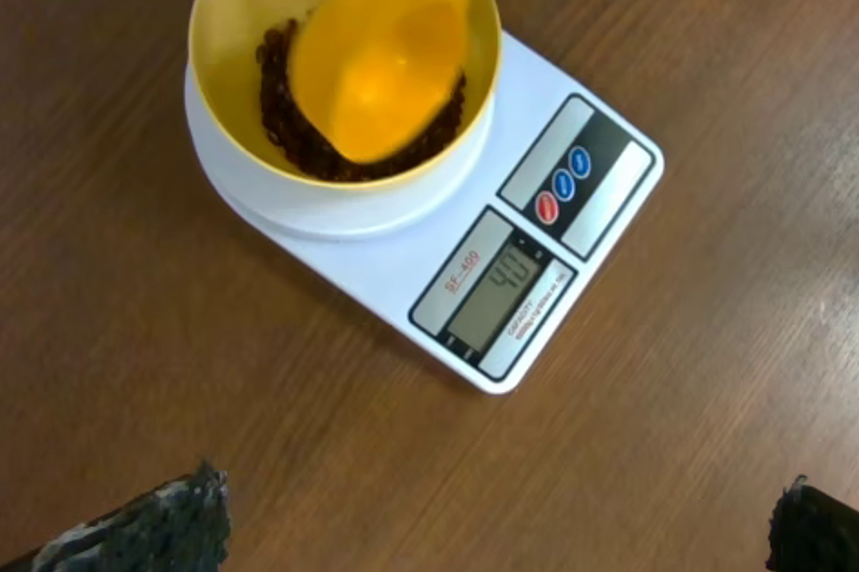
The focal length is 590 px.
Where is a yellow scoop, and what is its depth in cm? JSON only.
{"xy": [382, 46], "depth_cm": 23.9}
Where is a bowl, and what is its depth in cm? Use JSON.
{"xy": [244, 4], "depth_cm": 24.2}
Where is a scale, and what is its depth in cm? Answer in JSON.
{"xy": [465, 255], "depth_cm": 28.3}
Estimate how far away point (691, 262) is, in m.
0.313
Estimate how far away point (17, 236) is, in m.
0.292
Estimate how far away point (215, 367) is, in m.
0.290
